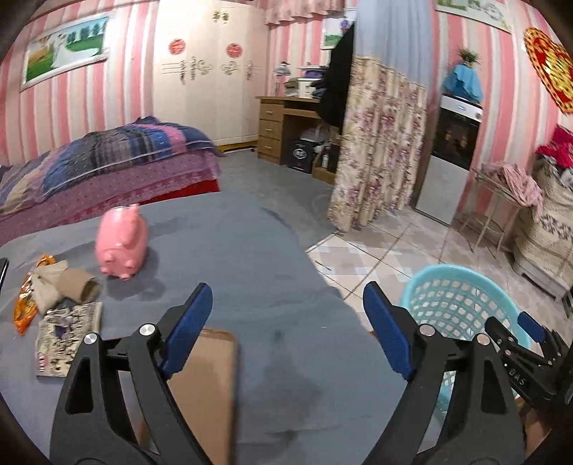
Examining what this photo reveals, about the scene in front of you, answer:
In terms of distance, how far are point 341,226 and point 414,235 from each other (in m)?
0.569

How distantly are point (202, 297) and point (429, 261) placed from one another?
1.329m

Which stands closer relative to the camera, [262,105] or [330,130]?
[330,130]

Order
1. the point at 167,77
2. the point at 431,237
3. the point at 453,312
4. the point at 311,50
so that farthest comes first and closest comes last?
the point at 311,50, the point at 167,77, the point at 431,237, the point at 453,312

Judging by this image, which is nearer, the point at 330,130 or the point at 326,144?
the point at 330,130

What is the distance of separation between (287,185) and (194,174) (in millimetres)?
862

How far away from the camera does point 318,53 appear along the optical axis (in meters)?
1.968

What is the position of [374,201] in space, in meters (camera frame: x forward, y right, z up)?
(1.241, 0.524, 0.156)

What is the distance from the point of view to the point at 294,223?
1.333 meters

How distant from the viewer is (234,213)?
37.2 centimetres

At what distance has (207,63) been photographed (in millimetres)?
1939

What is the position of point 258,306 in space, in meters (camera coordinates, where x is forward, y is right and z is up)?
(0.223, -0.029, -0.083)

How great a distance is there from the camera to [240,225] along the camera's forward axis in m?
0.343

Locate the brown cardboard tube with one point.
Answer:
[80,288]

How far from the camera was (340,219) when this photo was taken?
3.850ft

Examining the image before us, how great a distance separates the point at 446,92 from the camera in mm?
1217

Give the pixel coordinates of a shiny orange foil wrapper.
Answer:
(25, 311)

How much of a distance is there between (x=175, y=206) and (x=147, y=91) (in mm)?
2738

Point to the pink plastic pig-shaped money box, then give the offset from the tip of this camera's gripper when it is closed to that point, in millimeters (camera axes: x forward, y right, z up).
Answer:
[121,246], offset (76, -192, 12)

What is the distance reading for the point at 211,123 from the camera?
2393 millimetres
